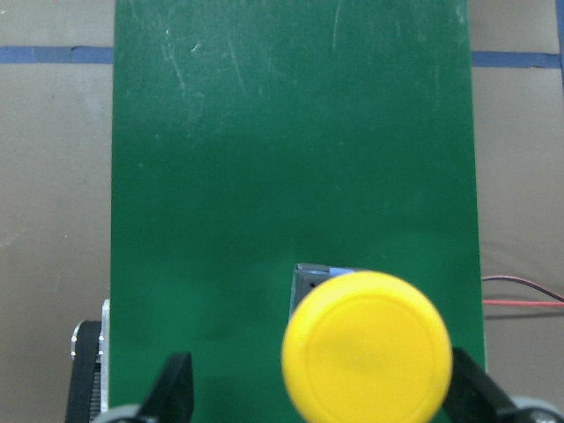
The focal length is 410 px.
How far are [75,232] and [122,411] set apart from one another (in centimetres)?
11.5

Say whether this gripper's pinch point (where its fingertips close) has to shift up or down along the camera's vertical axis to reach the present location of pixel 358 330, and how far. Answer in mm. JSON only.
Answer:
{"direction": "up", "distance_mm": 21}

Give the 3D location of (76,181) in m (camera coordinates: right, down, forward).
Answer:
(-0.118, -0.017, 0.232)

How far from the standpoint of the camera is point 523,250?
0.237 meters

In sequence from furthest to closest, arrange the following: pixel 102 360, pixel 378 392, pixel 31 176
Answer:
1. pixel 31 176
2. pixel 102 360
3. pixel 378 392

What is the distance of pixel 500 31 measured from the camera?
0.811 ft

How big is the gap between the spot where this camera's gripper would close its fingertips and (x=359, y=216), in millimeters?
59

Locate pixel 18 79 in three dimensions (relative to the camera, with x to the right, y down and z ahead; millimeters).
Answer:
(-153, -77, 235)

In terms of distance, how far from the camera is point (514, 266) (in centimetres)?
23.6

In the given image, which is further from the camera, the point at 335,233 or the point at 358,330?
the point at 335,233

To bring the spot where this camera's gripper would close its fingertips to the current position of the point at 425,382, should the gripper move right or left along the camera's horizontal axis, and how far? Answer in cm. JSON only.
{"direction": "right", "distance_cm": 3.1}

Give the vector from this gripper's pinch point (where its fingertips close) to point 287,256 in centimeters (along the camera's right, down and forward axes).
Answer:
(-1.0, -4.1, 0.0)

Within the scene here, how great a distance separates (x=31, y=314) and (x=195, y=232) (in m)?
0.134

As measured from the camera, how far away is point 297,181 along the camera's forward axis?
16.3cm

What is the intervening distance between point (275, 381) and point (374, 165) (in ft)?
0.305

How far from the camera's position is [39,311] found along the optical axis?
0.742 feet

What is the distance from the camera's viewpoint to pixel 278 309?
0.521 ft

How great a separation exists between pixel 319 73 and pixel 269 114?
0.088 feet

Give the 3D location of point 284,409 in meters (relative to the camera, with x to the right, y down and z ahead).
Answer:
(0.000, 0.075, 0.156)

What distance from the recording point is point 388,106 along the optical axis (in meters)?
0.166

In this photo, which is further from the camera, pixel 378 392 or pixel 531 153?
pixel 531 153

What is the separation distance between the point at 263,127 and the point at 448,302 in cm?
10.1

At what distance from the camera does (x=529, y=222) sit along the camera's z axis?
23.9 centimetres

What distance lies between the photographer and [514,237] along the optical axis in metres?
0.238

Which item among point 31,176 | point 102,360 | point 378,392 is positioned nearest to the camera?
point 378,392

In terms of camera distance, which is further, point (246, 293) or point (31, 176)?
point (31, 176)

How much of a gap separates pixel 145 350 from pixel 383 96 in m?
0.137
